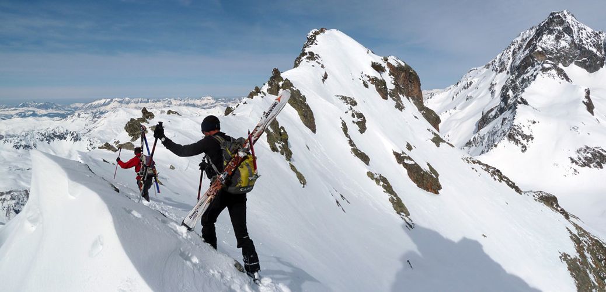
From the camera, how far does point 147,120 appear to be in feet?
66.2

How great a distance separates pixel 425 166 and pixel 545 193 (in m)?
38.1

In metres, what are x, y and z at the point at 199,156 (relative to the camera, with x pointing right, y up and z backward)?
(-5.91, -0.58, -16.92)

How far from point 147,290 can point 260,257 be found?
4.76 metres

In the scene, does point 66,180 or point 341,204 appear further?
point 341,204

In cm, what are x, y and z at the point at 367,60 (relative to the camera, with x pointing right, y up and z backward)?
(1585, 2102, -7288)

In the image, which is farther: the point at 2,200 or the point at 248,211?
the point at 2,200

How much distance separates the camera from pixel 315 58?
2404 inches

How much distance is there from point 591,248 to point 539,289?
2466 cm

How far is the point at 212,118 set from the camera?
5.71m

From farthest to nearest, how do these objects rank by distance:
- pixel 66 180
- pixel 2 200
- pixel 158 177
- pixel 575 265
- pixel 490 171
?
1. pixel 490 171
2. pixel 575 265
3. pixel 2 200
4. pixel 158 177
5. pixel 66 180

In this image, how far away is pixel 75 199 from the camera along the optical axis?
15.0 feet

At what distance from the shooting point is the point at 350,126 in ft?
157

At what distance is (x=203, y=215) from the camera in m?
5.86

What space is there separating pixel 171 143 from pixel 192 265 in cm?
213

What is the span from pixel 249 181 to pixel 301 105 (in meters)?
34.7

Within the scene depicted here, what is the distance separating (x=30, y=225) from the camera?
16.2ft

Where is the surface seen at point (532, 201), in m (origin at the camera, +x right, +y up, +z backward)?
(44.84, -10.80, -58.03)

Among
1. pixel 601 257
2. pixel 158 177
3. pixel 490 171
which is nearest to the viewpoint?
pixel 158 177

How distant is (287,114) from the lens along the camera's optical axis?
122 ft

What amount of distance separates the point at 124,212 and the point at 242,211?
6.40 feet

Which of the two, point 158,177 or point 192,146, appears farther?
point 158,177

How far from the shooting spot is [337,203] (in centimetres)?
2561
